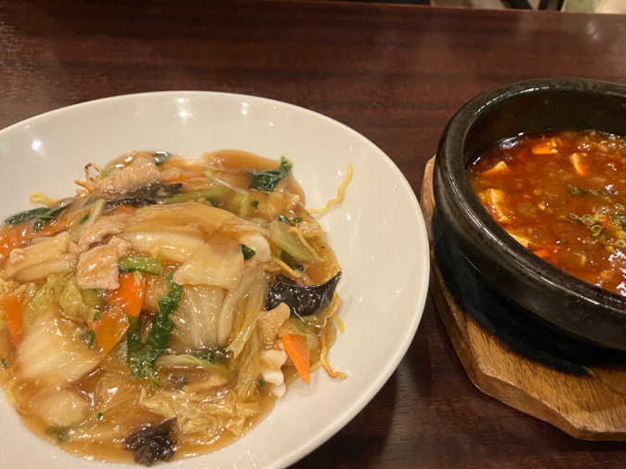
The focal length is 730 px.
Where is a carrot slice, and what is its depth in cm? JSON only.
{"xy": [297, 354], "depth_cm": 37.3}
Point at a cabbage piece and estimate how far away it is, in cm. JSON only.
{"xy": [189, 219], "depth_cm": 40.0}
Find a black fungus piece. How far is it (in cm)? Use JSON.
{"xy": [147, 195], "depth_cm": 43.5}
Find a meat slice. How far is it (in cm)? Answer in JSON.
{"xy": [129, 177], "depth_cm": 43.8}
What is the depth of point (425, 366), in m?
0.406
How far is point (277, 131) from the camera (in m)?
0.492
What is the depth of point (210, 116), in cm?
49.3
